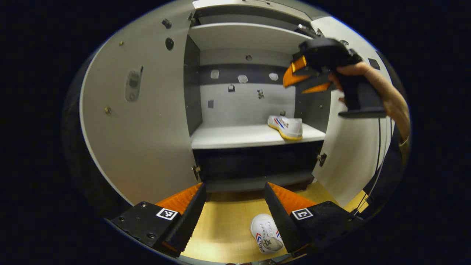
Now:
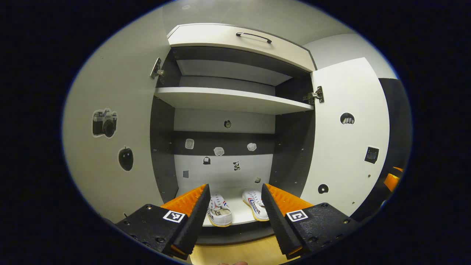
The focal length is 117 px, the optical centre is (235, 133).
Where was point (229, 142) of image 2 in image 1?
[252, 72]
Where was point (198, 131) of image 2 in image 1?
[222, 64]
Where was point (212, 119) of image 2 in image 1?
[235, 54]
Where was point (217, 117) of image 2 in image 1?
[239, 52]
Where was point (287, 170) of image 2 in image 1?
[309, 98]
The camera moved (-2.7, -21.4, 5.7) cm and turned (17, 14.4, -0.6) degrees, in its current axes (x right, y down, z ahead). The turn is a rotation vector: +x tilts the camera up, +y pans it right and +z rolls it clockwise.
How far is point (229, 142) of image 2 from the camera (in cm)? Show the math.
Match in image 1: (252, 72)
Lens distortion: too large to triangulate
Estimated depth ≈ 49.8 cm
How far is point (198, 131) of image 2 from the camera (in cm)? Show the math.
Match in image 1: (222, 64)
Lens distortion: too large to triangulate
Estimated depth ≈ 45.5 cm
